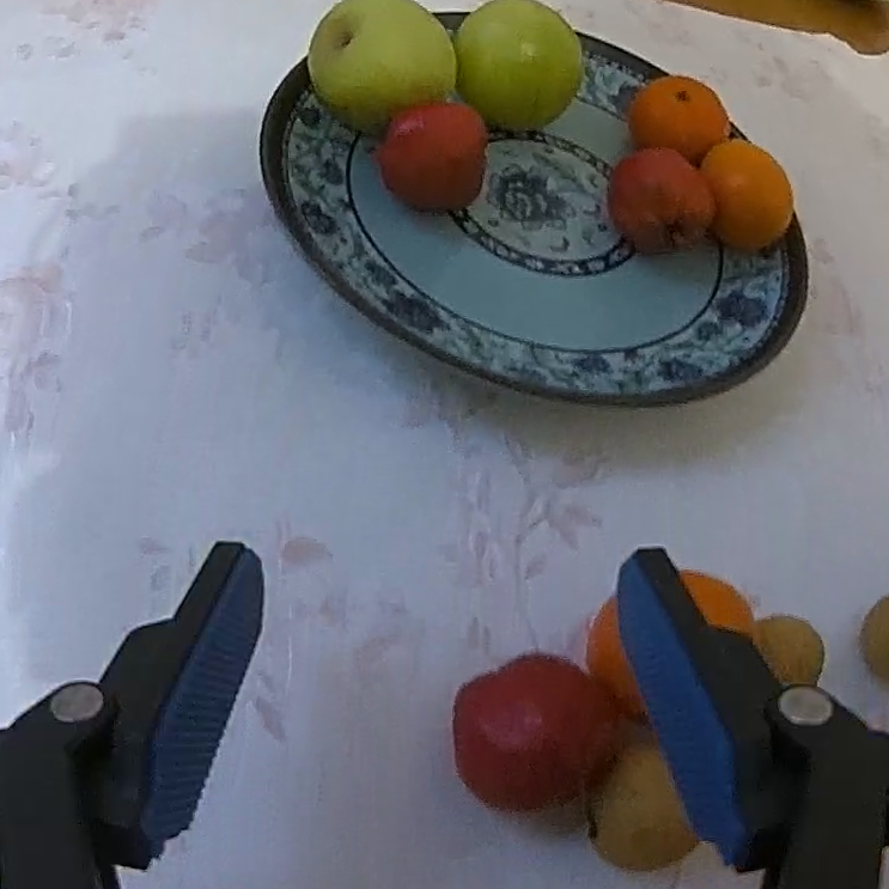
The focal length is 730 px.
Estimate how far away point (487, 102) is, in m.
0.226
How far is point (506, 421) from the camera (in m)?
0.182
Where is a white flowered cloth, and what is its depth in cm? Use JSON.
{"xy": [23, 348], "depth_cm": 16.7}
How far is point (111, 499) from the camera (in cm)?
15.1
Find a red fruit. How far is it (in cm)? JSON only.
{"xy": [535, 732], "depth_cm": 11.6}
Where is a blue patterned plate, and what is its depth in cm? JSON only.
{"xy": [522, 290], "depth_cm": 20.3}
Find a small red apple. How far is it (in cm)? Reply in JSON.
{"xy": [436, 144], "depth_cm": 19.2}
